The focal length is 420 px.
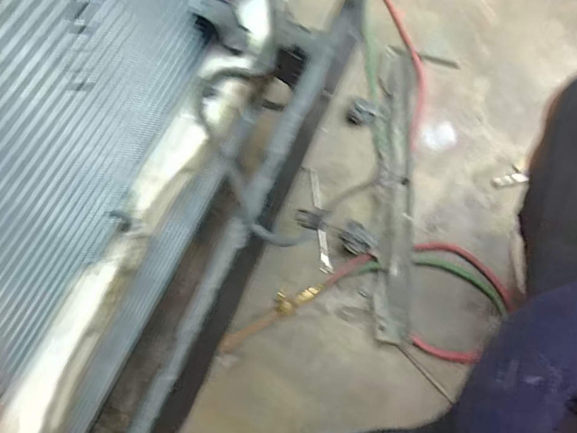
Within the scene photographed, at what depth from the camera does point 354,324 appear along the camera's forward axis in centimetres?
83.5

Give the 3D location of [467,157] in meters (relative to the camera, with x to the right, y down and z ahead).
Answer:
(0.412, -0.137, 0.932)

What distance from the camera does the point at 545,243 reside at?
491mm

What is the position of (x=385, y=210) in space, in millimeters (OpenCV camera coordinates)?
(203, -13, 853)

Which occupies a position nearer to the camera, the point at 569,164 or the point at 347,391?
the point at 569,164

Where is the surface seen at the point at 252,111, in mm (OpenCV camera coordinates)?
(-57, -170, 690)

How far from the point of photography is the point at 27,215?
0.383 meters

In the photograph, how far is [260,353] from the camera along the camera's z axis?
2.780ft

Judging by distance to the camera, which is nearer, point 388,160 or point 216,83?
point 216,83

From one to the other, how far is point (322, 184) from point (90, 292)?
59.2 cm

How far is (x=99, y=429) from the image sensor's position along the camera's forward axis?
82.0 centimetres

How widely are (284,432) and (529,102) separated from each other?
864 millimetres

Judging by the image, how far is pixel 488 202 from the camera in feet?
2.939

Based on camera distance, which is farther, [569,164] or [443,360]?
[443,360]

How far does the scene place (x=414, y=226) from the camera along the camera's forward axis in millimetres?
865

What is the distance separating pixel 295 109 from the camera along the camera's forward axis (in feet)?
1.810

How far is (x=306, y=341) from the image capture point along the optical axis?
2.763 ft

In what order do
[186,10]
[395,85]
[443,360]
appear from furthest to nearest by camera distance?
[395,85], [443,360], [186,10]

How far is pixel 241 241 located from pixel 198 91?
0.572 feet

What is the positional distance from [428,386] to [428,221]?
1.078 feet

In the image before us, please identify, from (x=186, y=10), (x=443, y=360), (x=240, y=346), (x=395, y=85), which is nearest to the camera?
(x=186, y=10)

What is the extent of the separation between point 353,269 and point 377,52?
21.54 inches

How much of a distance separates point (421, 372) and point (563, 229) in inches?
16.54
